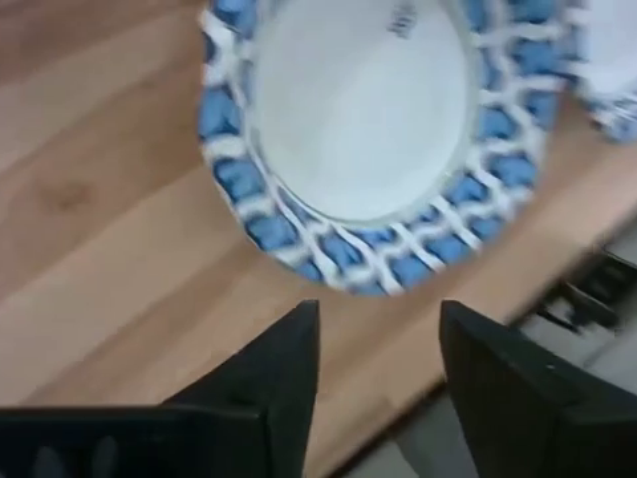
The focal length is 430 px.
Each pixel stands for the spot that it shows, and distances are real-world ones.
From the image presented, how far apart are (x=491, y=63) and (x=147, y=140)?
0.177 m

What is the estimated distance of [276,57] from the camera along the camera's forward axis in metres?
0.193

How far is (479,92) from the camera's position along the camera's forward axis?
0.767 ft

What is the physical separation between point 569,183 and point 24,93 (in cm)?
32.0

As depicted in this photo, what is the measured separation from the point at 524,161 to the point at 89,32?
0.676ft

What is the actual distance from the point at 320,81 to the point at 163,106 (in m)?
0.072

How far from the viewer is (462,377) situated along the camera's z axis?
0.087 metres

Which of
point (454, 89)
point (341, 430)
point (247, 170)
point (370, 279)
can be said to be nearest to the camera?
point (247, 170)

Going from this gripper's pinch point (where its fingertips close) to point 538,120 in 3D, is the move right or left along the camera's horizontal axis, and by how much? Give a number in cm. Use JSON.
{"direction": "right", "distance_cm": 10.0}

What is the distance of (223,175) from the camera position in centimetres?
16.0

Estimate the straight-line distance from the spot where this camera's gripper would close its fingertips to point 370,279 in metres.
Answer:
0.095

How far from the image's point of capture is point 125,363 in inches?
8.71

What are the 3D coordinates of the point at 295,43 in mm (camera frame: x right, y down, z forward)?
(-10, -88, 195)

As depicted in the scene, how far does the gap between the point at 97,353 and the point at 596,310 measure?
1.053 ft

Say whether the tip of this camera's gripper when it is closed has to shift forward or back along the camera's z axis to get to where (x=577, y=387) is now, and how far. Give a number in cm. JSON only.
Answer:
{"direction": "back", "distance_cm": 4.8}

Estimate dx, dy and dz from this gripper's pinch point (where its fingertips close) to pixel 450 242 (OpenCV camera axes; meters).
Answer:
(0.053, -0.018, 0.112)

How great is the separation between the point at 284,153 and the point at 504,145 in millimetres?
117

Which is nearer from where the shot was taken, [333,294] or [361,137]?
[361,137]

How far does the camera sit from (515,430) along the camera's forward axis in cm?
6.7

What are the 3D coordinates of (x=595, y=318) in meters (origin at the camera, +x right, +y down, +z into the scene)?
(0.202, 0.058, 0.301)

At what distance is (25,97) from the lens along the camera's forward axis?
16.8 centimetres

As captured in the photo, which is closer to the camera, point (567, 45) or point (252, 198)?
point (252, 198)

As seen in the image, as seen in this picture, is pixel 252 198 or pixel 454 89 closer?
pixel 252 198

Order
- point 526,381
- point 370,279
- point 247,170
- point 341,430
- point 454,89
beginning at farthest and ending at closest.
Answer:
point 341,430 → point 454,89 → point 370,279 → point 247,170 → point 526,381

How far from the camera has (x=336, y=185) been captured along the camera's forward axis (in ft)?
0.734

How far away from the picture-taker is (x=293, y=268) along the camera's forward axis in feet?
0.601

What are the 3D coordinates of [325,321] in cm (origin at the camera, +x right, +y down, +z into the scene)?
(0.5, 5.0, 25.9)
